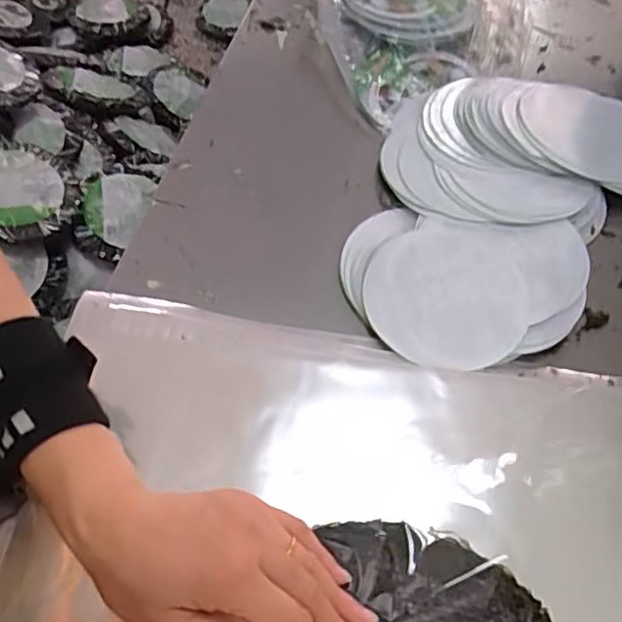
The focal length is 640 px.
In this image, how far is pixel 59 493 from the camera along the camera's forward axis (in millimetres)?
337

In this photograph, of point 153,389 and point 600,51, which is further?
point 600,51

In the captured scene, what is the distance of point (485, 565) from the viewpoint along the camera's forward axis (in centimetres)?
36.1

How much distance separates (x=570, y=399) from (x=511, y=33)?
40.3 cm

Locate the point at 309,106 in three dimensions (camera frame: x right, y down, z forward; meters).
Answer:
(-0.001, -0.195, 0.615)

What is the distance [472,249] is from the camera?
1.626 ft

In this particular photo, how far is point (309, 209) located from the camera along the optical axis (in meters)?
0.546

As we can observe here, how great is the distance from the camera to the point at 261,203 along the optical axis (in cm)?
55.1

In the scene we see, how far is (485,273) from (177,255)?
0.778ft

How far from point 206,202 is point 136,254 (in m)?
0.078

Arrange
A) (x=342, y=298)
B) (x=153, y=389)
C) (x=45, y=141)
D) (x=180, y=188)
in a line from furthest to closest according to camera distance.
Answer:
(x=45, y=141) → (x=180, y=188) → (x=342, y=298) → (x=153, y=389)

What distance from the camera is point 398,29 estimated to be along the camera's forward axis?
2.055 ft

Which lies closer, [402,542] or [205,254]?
[402,542]

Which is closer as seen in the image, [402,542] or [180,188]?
[402,542]

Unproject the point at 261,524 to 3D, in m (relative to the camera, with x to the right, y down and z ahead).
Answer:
(-0.026, 0.112, 0.337)

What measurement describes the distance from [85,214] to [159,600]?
84.4 cm

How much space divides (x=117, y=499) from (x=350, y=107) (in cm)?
41.9

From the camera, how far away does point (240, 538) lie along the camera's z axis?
320 millimetres

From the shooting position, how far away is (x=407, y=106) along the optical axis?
593mm

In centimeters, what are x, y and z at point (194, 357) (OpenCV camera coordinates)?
(-8.1, 3.3, 45.0)

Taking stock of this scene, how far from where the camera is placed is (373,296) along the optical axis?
482 millimetres

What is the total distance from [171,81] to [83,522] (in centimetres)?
137.0

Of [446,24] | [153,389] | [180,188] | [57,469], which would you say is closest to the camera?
[57,469]
